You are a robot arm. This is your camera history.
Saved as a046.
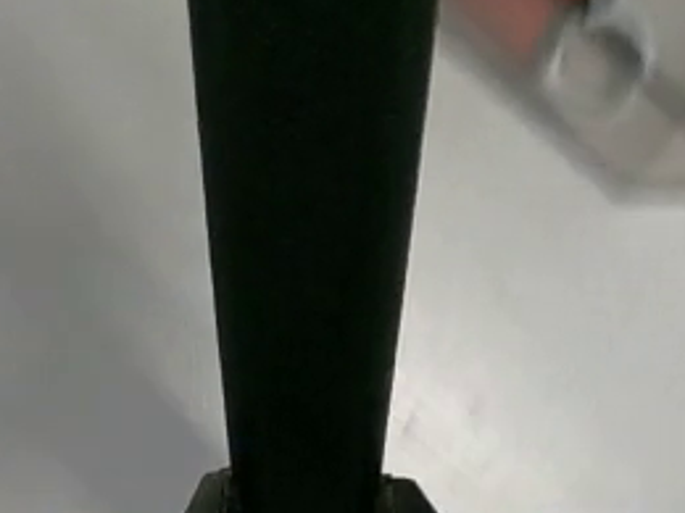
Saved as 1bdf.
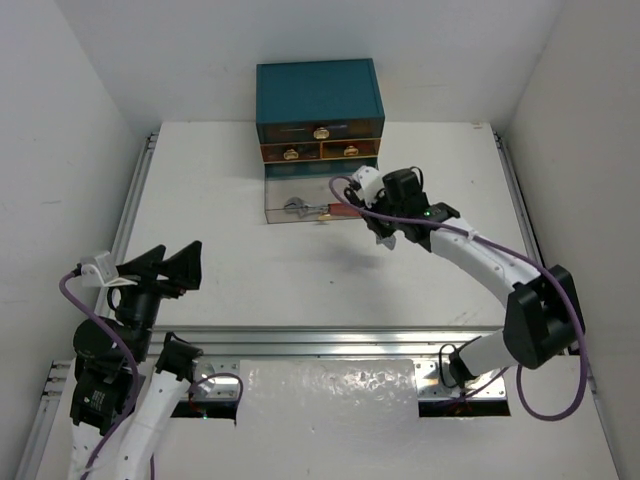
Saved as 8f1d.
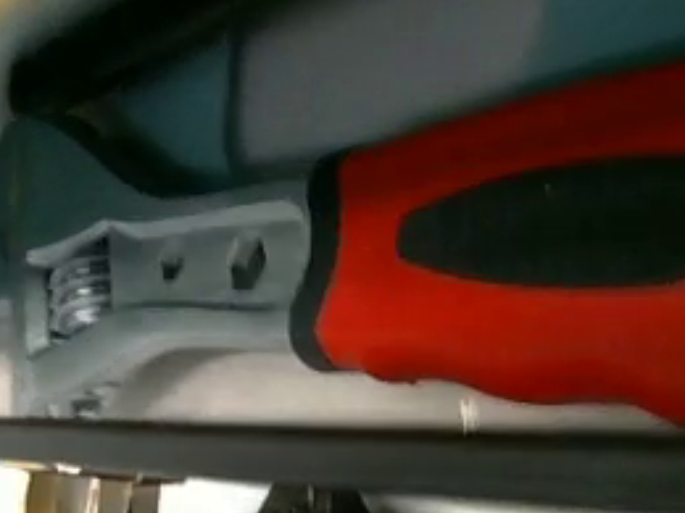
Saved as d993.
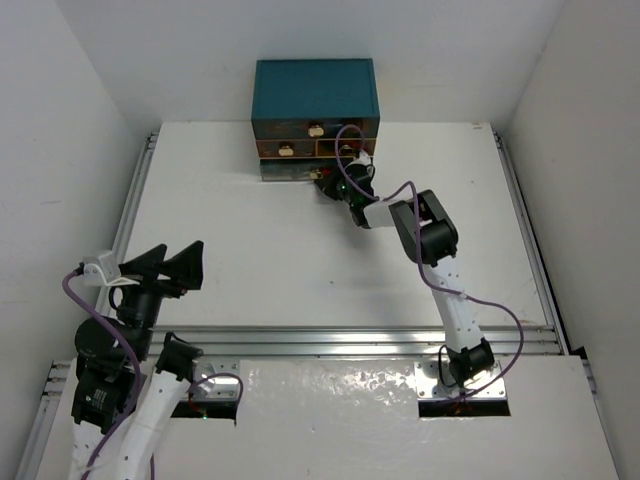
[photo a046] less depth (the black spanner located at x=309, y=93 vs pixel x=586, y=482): the black spanner located at x=309, y=93
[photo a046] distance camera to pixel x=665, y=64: 30.0 cm
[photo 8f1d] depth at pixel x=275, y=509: 12.6 cm
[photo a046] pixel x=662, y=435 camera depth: 29.8 cm
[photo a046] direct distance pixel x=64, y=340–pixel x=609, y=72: 16.7 cm
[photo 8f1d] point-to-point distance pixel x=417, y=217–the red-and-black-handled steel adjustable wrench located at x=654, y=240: 3.0 cm
